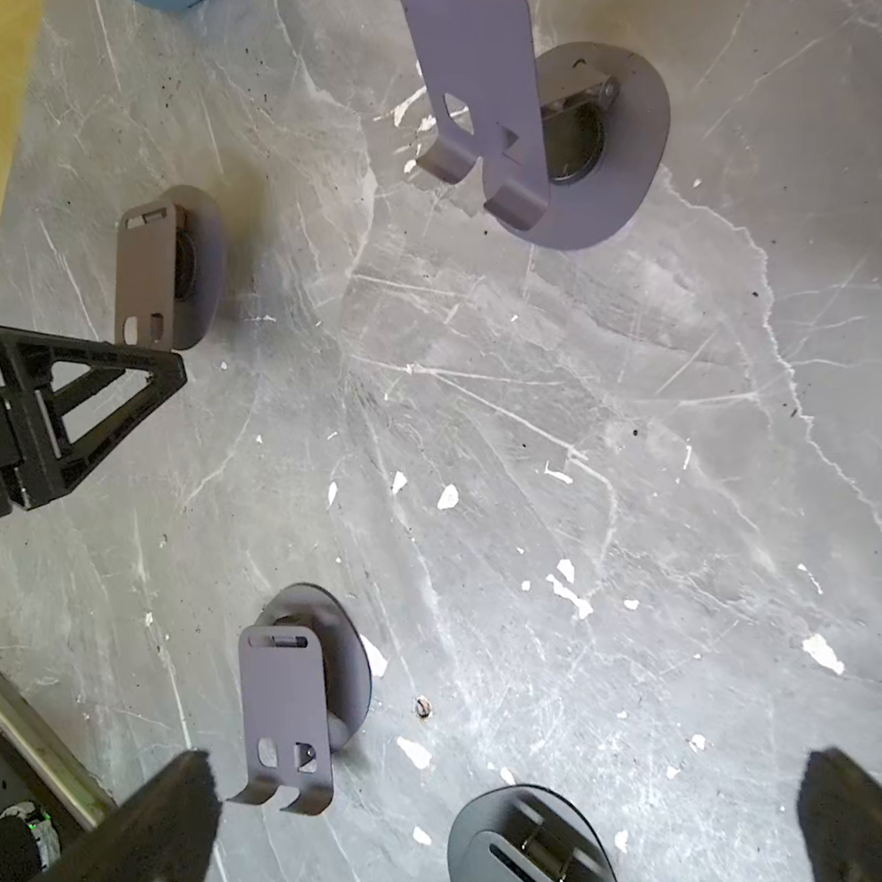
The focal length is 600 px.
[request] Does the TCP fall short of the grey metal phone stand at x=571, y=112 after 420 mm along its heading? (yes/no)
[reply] No
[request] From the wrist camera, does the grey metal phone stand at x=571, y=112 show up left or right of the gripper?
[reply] For the grey metal phone stand at x=571, y=112, it's right.
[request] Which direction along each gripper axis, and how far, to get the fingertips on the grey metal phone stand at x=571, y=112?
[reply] The TCP reaches the grey metal phone stand at x=571, y=112 after a tool-frame translation of 28 mm right, 90 mm up and 214 mm forward.
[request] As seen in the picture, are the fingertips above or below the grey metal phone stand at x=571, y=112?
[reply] In the picture, the fingertips are below the grey metal phone stand at x=571, y=112.
